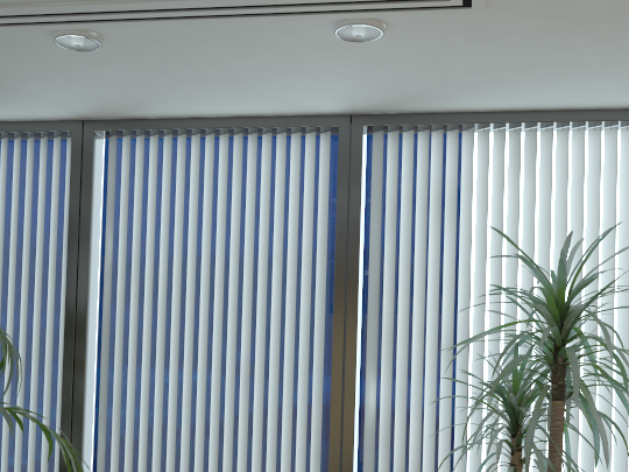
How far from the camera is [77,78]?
5147 millimetres

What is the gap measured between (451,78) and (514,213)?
2.95ft

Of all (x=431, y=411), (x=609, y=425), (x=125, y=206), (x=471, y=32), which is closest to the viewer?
(x=471, y=32)

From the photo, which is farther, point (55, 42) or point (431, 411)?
point (431, 411)

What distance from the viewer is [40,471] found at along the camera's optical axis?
5.74m

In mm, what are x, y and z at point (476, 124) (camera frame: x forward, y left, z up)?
(5539, -850, 577)

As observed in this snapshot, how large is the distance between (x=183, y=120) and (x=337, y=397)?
1.75 metres

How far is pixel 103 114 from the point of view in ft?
18.9

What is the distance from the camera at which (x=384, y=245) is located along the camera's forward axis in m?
5.63

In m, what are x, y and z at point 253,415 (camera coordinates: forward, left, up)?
(5.59, 0.34, -0.99)

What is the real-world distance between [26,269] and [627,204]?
3332 mm

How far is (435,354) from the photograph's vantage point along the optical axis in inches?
215

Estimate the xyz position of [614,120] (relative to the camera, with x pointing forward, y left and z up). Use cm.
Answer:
(542, -153, 58)

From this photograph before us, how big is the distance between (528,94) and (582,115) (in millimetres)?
397

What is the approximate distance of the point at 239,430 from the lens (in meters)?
5.58

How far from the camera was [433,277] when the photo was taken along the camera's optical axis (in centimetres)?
553

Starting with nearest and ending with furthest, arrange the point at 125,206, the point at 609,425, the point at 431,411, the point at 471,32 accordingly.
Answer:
the point at 471,32, the point at 609,425, the point at 431,411, the point at 125,206

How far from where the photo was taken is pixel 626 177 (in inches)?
215

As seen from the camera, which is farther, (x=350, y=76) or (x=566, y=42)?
(x=350, y=76)

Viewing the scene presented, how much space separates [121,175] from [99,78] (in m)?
0.90

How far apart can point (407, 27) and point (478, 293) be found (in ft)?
5.49

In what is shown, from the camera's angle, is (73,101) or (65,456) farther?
(73,101)

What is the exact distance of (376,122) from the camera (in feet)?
18.4
